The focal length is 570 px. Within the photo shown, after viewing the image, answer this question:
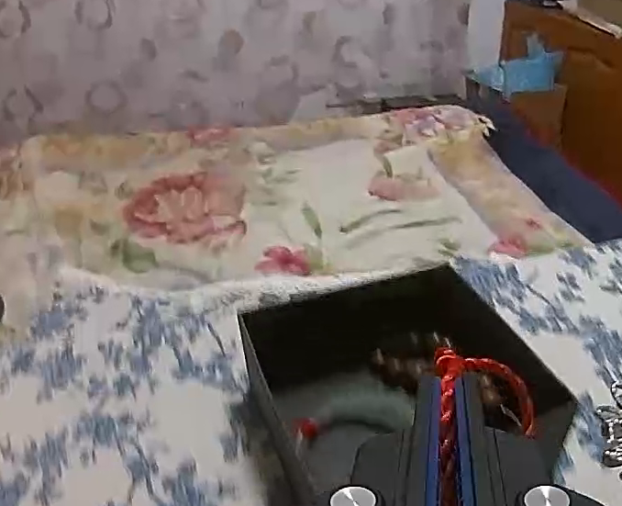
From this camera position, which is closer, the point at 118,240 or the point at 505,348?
the point at 505,348

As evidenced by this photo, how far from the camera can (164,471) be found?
0.918 feet

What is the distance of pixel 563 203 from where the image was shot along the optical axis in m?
1.077

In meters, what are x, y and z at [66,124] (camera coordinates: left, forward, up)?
(0.939, 1.945, 0.463)

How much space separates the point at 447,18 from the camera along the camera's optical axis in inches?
79.75

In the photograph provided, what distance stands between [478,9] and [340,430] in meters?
2.206

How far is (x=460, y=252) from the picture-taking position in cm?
94.0

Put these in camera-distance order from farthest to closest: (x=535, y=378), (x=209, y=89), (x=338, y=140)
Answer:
(x=209, y=89)
(x=338, y=140)
(x=535, y=378)

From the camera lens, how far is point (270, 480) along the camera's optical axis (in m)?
0.273

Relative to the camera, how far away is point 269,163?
125.8 centimetres

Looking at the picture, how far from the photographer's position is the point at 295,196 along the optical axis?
1.133 m

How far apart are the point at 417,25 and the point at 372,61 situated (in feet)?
0.751

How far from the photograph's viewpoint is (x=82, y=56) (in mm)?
1833

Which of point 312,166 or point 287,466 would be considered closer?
point 287,466

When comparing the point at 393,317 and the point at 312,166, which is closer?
the point at 393,317

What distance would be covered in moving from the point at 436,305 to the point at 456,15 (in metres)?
1.998

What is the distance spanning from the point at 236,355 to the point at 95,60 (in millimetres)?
1833

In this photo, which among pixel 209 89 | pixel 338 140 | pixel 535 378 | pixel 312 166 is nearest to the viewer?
pixel 535 378

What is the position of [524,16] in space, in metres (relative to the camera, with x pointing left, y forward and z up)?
(-0.809, 1.985, 0.953)

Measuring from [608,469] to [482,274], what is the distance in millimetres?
189

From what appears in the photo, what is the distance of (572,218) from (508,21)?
141.5 centimetres

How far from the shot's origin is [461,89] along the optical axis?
2189mm

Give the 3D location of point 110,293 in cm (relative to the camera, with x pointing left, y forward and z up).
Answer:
(29.3, 78.0, -5.7)
